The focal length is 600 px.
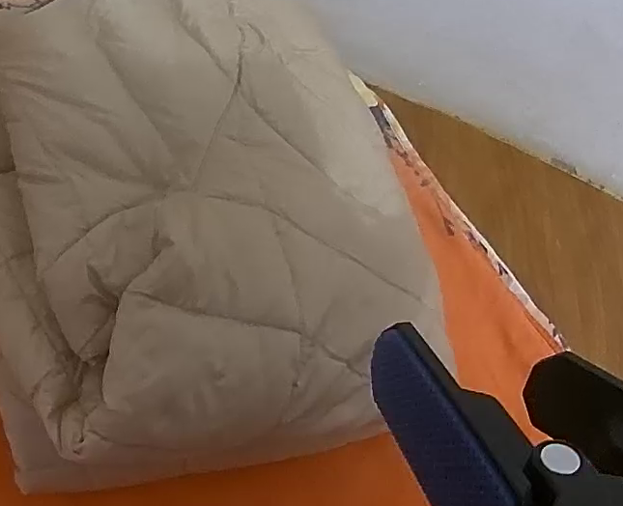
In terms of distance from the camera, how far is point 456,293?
0.274m

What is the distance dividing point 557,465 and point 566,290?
25.8 centimetres

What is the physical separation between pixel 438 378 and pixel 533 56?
45.6 cm

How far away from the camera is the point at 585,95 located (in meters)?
0.496

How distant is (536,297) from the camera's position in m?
0.296

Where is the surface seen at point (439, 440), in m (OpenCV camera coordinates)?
(0.023, 0.030, 0.093)

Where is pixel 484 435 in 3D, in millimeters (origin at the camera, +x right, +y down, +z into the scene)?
(27, 27, 85)

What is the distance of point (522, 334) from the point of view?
0.276m

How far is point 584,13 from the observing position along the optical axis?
0.441 meters

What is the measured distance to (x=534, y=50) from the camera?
0.472 meters

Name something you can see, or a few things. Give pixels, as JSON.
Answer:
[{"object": "beige quilted garment", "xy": [170, 205]}]

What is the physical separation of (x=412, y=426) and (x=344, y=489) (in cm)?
10.4

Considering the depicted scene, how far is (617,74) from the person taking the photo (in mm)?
477

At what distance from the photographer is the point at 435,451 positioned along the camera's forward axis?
95 millimetres
